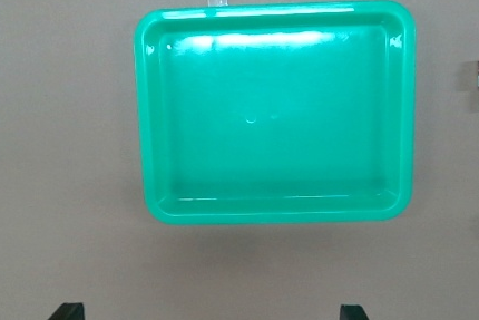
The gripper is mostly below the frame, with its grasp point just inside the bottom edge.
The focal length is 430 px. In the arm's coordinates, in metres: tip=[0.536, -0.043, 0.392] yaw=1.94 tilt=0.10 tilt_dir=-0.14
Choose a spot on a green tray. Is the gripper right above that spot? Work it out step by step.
Green tray: at (276, 212)
Spot straight below the gripper: (248, 143)
Gap right in the picture ≈ 0.034 m
Gap up in the picture ≈ -0.083 m
Picture right, in the arm's axes = (cos(yaw), sin(yaw)) = (cos(1.94), sin(1.94)) = (-0.361, 0.933)
Picture up, in the arm's axes = (-sin(yaw), cos(yaw)) = (-0.933, -0.361)
Move = gap right × picture right + gap up × picture up = 0.034 × (-0.361, 0.933) + (-0.083) × (-0.933, -0.361) = (0.065, 0.062) m
New position = tip + move = (0.536, -0.043) + (0.065, 0.062) = (0.601, 0.019) m
Length of the move = √(0.065² + 0.062²) = 0.090 m
Lined up (within 0.02 m)? 0.090 ≥ 0.02, so no
